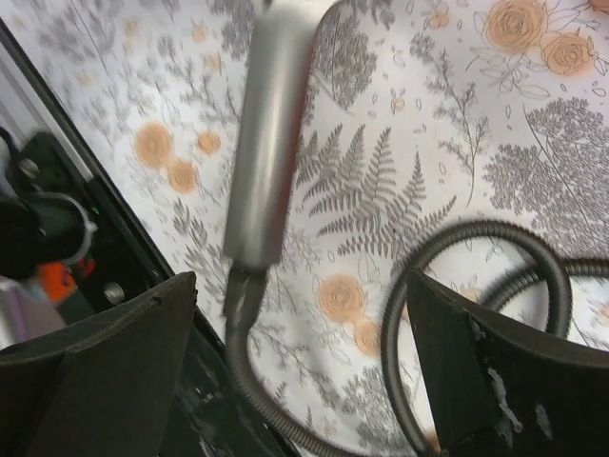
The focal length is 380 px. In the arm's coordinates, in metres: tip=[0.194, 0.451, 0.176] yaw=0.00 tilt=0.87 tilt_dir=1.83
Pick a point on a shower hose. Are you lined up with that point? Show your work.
Shower hose: at (245, 285)
Going straight down, the gripper lands at: (360, 249)
Gap right in the image ≈ -0.038 m
Gap up in the image ≈ -0.009 m
Image right, in the arm's axes = (cos(yaw), sin(yaw)) = (cos(0.00), sin(0.00)) = (1.000, 0.000)
Image up, in the arm's axes = (-sin(yaw), cos(yaw)) = (0.000, 1.000)
Move = gap right × image right + gap up × image up = -0.038 × (1.000, 0.000) + (-0.009) × (0.000, 1.000) = (-0.038, -0.009) m
New position = tip + move = (0.194, 0.451) + (-0.038, -0.009) = (0.156, 0.442) m
Distance to move = √((-0.038)² + (-0.009)²) = 0.039 m
Lined up (within 0.02 m)? 0.039 ≥ 0.02, so no
